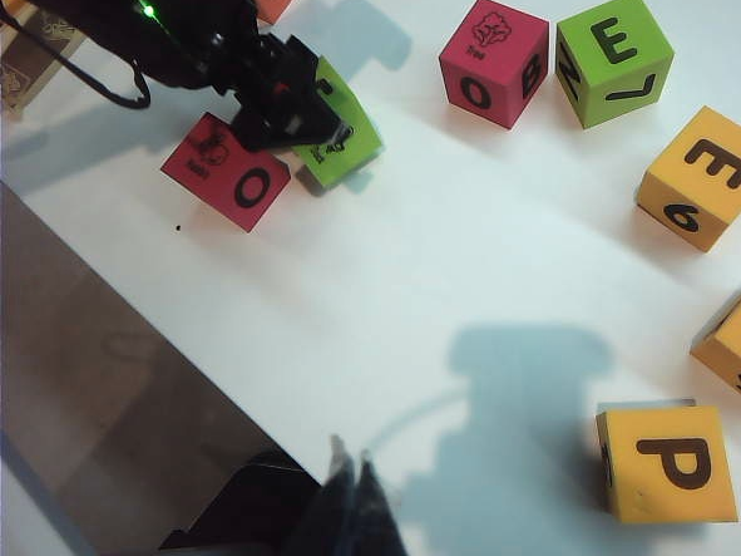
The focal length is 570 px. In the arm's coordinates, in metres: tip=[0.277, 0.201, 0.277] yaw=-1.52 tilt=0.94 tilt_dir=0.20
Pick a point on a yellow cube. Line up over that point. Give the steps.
Yellow cube: at (715, 167)
Where the gripper would land: (483, 478)
Error right in the picture: about 0.131 m
Error up in the picture: about 0.156 m
Picture right, in the arm's axes = (cos(yaw), sin(yaw)) = (cos(-1.52), sin(-1.52)) = (0.051, -0.999)
Picture up, in the arm's axes = (-sin(yaw), cos(yaw)) = (0.999, 0.051)
Move = error right * picture right + error up * picture up = 0.131 * (0.051, -0.999) + 0.156 * (0.999, 0.051) = (0.163, -0.123) m
Target = tip + move = (0.277, 0.201) + (0.163, -0.123) = (0.440, 0.078) m
Distance to move = sqrt(0.163^2 + (-0.123)^2) = 0.204 m
Lined up to begin with (within 0.02 m)? 0.204 >= 0.02, so no
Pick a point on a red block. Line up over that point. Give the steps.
Red block: at (494, 60)
Where the gripper would land: (483, 478)
Error right in the picture: about 0.019 m
Error up in the picture: about 0.238 m
Picture right, in the arm's axes = (cos(yaw), sin(yaw)) = (cos(-1.52), sin(-1.52)) = (0.051, -0.999)
Picture up, in the arm's axes = (-sin(yaw), cos(yaw)) = (0.999, 0.051)
Move = error right * picture right + error up * picture up = 0.019 * (0.051, -0.999) + 0.238 * (0.999, 0.051) = (0.239, -0.007) m
Target = tip + move = (0.277, 0.201) + (0.239, -0.007) = (0.516, 0.194) m
Distance to move = sqrt(0.239^2 + (-0.007)^2) = 0.239 m
Lined up to begin with (within 0.02 m)? 0.239 >= 0.02, so no
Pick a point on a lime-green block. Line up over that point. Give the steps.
Lime-green block: at (614, 50)
Where the gripper would land: (483, 478)
Error right in the picture: about 0.089 m
Error up in the picture: about 0.236 m
Picture right, in the arm's axes = (cos(yaw), sin(yaw)) = (cos(-1.52), sin(-1.52)) = (0.051, -0.999)
Picture up, in the arm's axes = (-sin(yaw), cos(yaw)) = (0.999, 0.051)
Move = error right * picture right + error up * picture up = 0.089 * (0.051, -0.999) + 0.236 * (0.999, 0.051) = (0.240, -0.077) m
Target = tip + move = (0.277, 0.201) + (0.240, -0.077) = (0.517, 0.124) m
Distance to move = sqrt(0.240^2 + (-0.077)^2) = 0.252 m
Lined up to begin with (within 0.02 m)? 0.252 >= 0.02, so no
